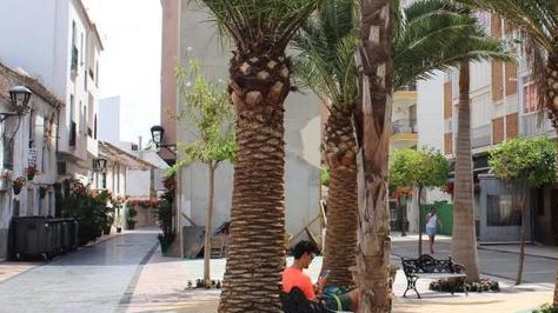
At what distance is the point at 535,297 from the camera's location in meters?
14.7

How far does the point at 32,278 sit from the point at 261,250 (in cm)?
1156

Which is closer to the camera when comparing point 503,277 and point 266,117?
point 266,117

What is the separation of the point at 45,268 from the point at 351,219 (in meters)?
12.3

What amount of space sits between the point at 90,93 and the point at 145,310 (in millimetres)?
31666

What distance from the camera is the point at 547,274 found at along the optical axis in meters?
20.2

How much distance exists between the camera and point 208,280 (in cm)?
1687

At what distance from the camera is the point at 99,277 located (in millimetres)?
20220

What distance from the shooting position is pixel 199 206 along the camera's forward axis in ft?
95.4

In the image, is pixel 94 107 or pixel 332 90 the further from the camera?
pixel 94 107

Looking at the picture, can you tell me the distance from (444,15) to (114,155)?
3967 centimetres

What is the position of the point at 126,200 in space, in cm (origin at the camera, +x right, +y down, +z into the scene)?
(-1071, 312, 5800)

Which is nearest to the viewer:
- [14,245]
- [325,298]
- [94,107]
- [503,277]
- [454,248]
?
[325,298]

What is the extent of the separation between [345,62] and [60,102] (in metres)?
22.1

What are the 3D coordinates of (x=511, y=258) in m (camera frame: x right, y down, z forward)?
(8.02, 3.53, 26.71)

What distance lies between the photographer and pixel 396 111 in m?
58.7

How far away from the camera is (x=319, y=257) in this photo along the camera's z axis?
27856 mm

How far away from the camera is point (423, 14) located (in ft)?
49.3

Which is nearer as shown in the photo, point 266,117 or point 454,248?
point 266,117

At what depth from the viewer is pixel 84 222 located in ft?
110

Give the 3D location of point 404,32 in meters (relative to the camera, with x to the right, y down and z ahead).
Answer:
(2.33, -2.31, 14.54)

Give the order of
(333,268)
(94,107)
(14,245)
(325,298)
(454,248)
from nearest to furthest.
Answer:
(325,298) < (333,268) < (454,248) < (14,245) < (94,107)

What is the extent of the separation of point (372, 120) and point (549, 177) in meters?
15.4
